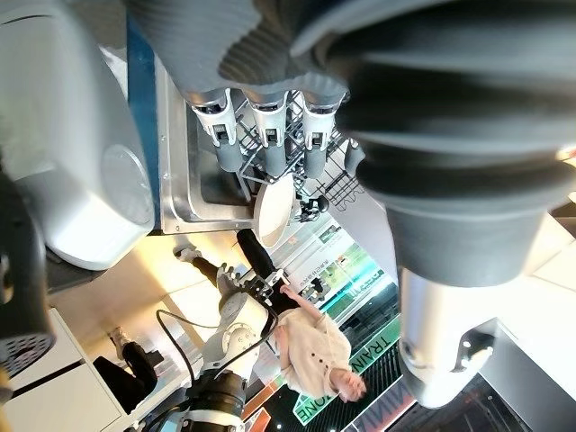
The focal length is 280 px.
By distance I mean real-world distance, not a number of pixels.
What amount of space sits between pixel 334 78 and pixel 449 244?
5.0cm

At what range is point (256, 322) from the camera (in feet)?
1.356

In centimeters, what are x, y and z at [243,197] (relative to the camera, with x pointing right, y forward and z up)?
(-11.3, 61.3, 7.7)

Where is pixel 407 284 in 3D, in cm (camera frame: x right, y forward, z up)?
(3.6, 9.0, -1.7)

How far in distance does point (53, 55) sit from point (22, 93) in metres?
0.032

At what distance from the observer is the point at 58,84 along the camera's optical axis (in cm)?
17.6

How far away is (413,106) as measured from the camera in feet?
0.177

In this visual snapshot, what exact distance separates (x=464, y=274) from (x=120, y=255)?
0.227 meters

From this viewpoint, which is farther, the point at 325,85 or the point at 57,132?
the point at 57,132

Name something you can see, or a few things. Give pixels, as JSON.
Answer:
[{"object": "person", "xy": [314, 346]}]

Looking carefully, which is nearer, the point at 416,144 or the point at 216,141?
the point at 416,144

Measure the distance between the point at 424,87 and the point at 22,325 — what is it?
184 millimetres

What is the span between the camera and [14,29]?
0.170m

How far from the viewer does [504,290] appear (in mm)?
79

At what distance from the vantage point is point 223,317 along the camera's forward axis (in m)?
0.421

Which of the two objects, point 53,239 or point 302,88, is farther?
point 53,239

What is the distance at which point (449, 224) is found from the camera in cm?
6.7

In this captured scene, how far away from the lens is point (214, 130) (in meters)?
0.135
